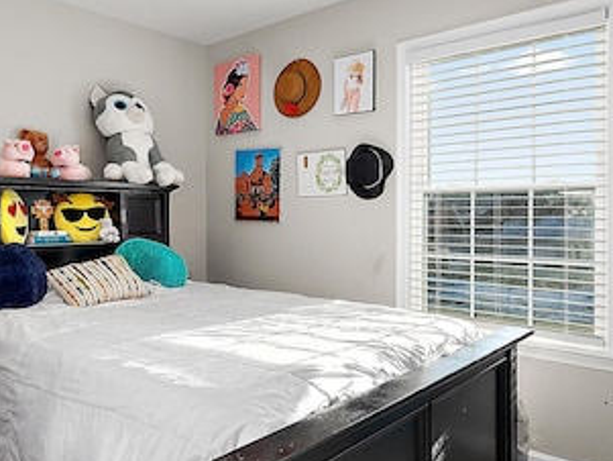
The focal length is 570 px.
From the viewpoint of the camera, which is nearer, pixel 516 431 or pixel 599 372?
pixel 516 431

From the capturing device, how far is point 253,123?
3849 millimetres

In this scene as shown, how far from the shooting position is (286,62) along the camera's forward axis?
12.1ft

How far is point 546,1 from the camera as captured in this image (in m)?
2.82

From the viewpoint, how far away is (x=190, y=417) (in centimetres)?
131

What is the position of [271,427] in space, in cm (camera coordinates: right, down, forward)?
(-8, 43, 126)

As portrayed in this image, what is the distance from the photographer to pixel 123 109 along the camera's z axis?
10.9 ft

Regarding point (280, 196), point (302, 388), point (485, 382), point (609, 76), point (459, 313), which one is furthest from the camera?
point (280, 196)

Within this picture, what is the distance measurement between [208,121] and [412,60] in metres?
1.56

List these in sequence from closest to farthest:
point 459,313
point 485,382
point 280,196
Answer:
point 485,382 → point 459,313 → point 280,196

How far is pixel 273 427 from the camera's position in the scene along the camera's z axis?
126 cm

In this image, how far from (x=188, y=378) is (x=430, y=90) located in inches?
90.0

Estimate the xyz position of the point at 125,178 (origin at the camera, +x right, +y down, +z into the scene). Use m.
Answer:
(-1.11, -0.31, 3.30)

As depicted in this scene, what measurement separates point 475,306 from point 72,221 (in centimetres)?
221

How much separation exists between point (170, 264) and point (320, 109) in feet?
4.36

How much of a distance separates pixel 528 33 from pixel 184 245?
7.96ft

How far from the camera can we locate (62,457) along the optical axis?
1.54m

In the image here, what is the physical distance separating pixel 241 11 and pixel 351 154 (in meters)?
1.14

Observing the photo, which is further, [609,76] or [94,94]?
[94,94]

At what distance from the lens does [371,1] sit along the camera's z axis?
333cm

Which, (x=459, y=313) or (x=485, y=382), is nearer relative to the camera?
(x=485, y=382)

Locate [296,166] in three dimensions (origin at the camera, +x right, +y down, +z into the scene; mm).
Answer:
(-89, -409, 3654)

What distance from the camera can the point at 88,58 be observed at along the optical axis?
333cm
